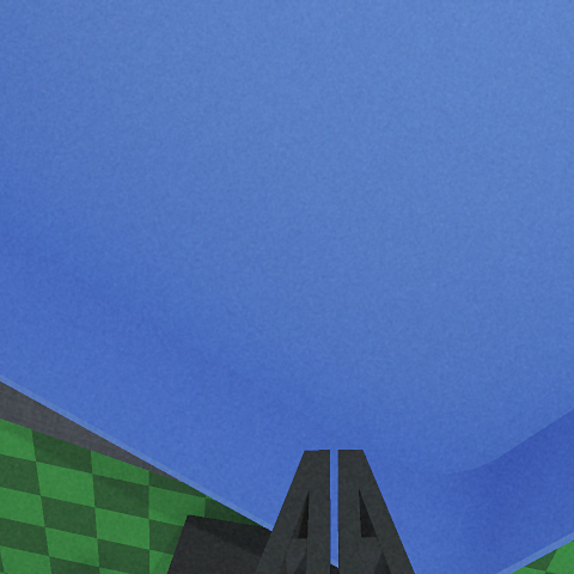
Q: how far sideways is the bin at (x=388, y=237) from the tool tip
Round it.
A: right: 2 centimetres
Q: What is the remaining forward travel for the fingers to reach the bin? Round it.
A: 19 centimetres
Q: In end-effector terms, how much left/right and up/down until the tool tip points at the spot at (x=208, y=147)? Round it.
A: left: 4 centimetres, up: 0 centimetres
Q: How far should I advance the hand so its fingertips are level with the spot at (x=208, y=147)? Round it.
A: 19 centimetres
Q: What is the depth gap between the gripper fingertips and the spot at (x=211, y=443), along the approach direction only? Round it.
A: 19 centimetres
